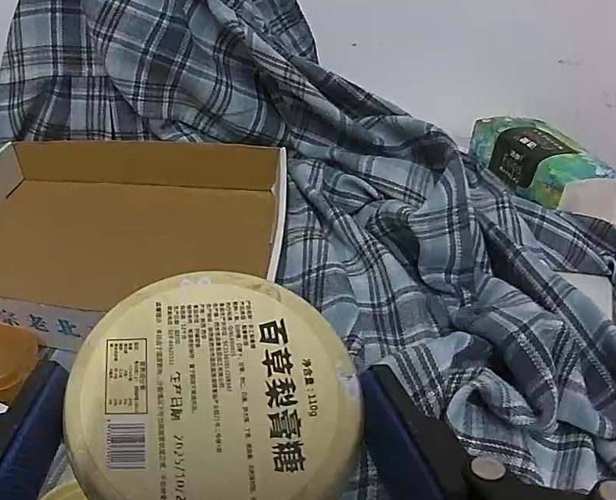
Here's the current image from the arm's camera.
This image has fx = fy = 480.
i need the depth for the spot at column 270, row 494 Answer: Roughly 84 millimeters
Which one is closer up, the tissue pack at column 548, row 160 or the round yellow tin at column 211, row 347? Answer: The round yellow tin
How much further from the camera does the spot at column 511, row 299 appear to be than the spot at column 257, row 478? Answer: Roughly 174 millimeters
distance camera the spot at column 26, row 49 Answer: Roughly 311 millimeters
